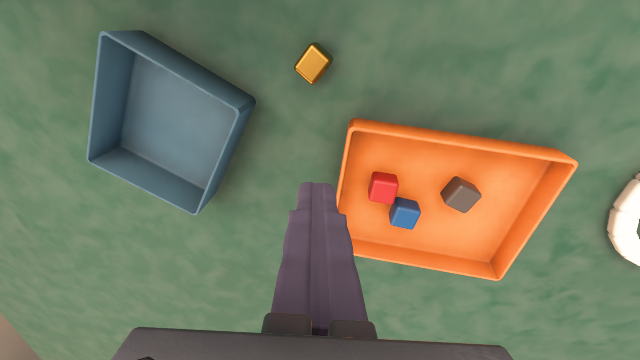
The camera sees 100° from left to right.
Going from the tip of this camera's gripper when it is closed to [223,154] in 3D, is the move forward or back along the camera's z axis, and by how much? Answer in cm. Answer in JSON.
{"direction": "forward", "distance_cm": 16.2}

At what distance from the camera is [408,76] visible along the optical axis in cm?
31.5

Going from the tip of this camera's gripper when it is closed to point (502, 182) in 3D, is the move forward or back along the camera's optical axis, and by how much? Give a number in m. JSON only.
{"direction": "forward", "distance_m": 0.191}

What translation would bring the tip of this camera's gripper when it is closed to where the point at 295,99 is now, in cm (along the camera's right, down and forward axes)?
(-2.9, -11.2, 17.6)

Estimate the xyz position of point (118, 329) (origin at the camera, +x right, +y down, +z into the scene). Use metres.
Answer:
(-0.515, 0.382, 0.691)

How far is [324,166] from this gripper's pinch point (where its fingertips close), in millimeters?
220

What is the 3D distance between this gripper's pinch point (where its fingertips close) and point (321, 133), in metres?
0.207

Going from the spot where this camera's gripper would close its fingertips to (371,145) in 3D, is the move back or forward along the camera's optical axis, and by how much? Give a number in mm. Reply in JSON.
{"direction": "forward", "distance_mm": 189}

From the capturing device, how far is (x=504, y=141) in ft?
1.079

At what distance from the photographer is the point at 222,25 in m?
0.313

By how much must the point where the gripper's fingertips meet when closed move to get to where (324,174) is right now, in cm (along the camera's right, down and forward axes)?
(0.9, -1.7, 22.5)

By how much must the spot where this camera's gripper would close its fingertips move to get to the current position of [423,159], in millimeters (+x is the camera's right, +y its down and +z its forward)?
(139, -36, 189)

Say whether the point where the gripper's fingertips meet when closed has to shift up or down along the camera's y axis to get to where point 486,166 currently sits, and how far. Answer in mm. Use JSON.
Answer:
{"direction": "up", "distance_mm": 27}

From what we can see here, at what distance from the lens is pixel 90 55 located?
350mm

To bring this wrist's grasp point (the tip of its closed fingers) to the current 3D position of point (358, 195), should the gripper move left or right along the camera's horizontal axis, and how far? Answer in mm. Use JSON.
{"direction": "right", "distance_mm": 59}

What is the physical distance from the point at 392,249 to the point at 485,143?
0.668ft

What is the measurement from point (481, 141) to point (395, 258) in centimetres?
20.2

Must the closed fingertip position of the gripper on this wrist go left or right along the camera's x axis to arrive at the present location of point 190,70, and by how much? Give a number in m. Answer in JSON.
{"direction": "left", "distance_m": 0.145}

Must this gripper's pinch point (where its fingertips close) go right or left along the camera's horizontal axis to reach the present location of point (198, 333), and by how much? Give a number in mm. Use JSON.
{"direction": "left", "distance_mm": 23}

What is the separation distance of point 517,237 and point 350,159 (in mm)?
254
